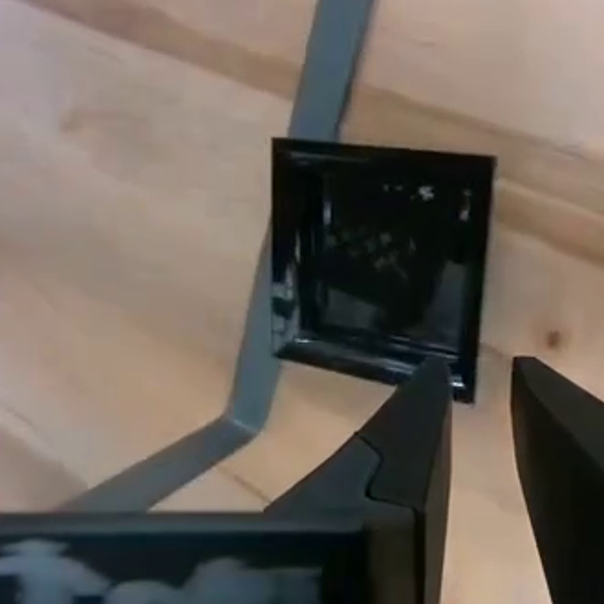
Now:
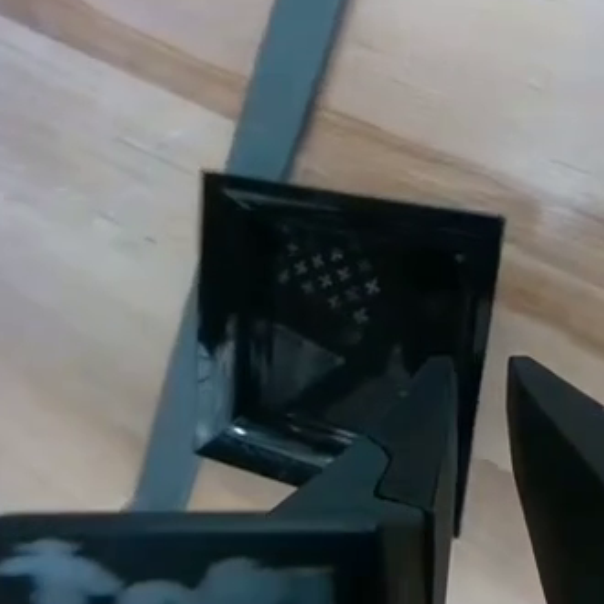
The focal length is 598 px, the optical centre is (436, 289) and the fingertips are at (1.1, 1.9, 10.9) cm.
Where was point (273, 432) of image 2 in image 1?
[333, 342]
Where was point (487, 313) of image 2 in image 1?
[486, 233]
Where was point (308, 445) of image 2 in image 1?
[362, 350]
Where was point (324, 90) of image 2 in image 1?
[360, 70]
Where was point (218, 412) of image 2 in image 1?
[289, 326]
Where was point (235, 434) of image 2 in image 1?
[304, 343]
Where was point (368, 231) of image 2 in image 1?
[395, 175]
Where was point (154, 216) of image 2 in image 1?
[234, 182]
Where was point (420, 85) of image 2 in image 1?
[432, 60]
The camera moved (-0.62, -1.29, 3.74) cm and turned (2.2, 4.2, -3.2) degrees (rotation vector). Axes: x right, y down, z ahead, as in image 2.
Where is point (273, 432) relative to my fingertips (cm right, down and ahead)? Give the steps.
Match in image 1: (333, 342)
Lens distortion: small
With the camera's turn undone = (333, 342) rotated by (-2.2, -4.2, 3.2) degrees = (283, 359)
Disparity in y = 359 − 432 = -73 px
Pixels from centre = 359 − 289 = 70 px
Depth = (focal length × move down − pixels from centre × move ahead) / disparity = (598 × (-1.29) − 70 × 3.74) / (-73) = (-771.42 − 261.8) / (-73) = -1033.22 / (-73) = 14.2 cm
Right of the camera = (x − centre x) × depth / focal length = (273 − 436) × 14.2 / 598 = -3.9 cm
Down from the camera = (y − centre y) × depth / focal length = (432 − 289) × 14.2 / 598 = 3.4 cm
Offset = (right, down, depth) − fingertips = (-3.9, 3.4, 14.2) − (1.1, 1.9, 10.9) = (-5.0, 1.5, 3.3) cm
Between the fingers? no
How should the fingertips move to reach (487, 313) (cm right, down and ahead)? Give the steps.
Match in image 1: (486, 233)
Lens distortion: small
With the camera's turn undone = (486, 233) rotated by (-2.2, -4.2, 3.2) degrees = (444, 258)
Disparity in y = 258 − 313 = -55 px
Pixels from centre = 258 − 289 = -31 px
Depth = (focal length × move down − pixels from centre × move ahead) / disparity = (598 × (-1.29) − (-31) × 3.74) / (-55) = (-771.42 − (-115.94)) / (-55) = -655.48 / (-55) = 11.9 cm
Right of the camera = (x − centre x) × depth / focal length = (487 − 436) × 11.9 / 598 = 1.0 cm
Down from the camera = (y − centre y) × depth / focal length = (313 − 289) × 11.9 / 598 = 0.5 cm
Offset = (right, down, depth) − fingertips = (1.0, 0.5, 11.9) − (1.1, 1.9, 10.9) = (-0.1, -1.4, 1.0) cm
Between the fingers? maybe
